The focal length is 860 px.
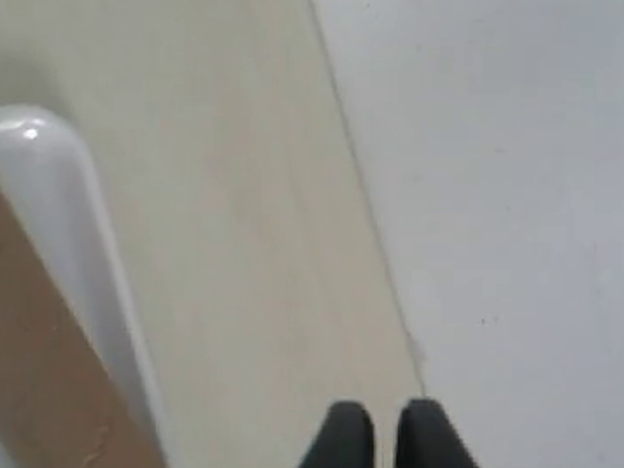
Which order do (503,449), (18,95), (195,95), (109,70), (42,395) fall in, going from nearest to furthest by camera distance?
(42,395)
(18,95)
(109,70)
(195,95)
(503,449)

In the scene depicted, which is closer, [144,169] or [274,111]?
[144,169]

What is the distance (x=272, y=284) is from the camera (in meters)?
0.51

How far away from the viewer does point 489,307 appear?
509 mm

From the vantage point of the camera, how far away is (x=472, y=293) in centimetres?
51.8

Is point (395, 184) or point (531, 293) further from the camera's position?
point (395, 184)

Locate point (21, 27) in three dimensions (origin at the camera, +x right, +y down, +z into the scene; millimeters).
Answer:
(-140, -101, 440)

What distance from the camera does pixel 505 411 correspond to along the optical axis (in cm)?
52.1

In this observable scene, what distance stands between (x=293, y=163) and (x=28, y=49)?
0.16 meters

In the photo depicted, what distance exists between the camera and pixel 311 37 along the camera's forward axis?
0.56 metres

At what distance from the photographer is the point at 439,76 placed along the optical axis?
19.50 inches

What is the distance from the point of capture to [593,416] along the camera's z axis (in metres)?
0.47

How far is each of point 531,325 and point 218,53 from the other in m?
0.24

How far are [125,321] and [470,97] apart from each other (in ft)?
0.73

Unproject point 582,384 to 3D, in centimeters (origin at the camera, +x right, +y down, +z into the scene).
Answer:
(15.1, 8.4, 47.0)

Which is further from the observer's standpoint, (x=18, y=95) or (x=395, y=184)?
(x=395, y=184)

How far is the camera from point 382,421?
4.25 inches

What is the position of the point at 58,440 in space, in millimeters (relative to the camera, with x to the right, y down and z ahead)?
(-104, 86, 372)

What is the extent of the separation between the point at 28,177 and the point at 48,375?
10.5 cm

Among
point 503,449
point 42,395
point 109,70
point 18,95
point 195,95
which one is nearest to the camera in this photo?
point 42,395

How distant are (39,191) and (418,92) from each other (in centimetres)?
21.8

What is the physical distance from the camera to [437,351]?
0.55 meters

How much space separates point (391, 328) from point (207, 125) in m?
0.18
